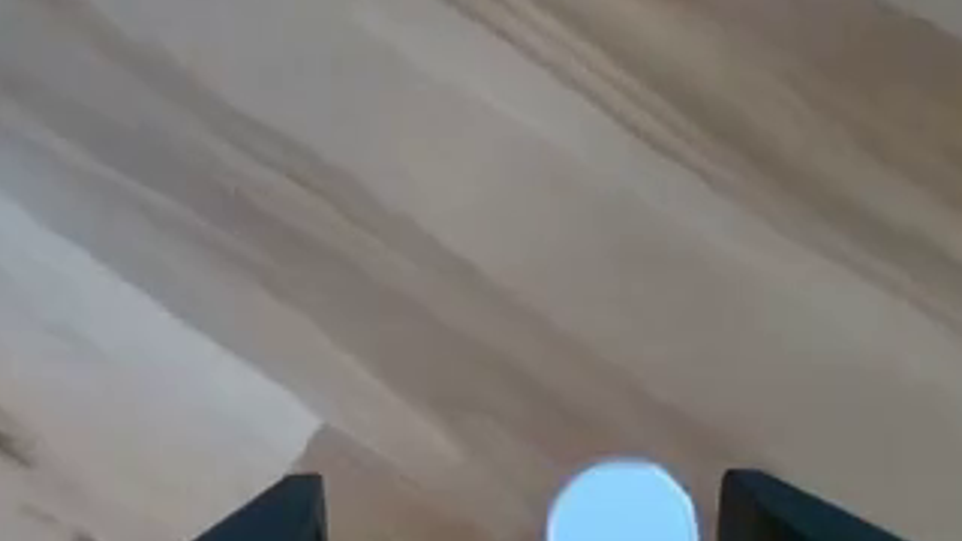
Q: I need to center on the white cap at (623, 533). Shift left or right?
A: Easy: right.
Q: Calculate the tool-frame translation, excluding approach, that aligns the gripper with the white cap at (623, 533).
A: Go 19 mm to the right and 32 mm down.
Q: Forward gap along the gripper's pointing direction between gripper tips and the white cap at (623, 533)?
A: I'd say 49 mm.
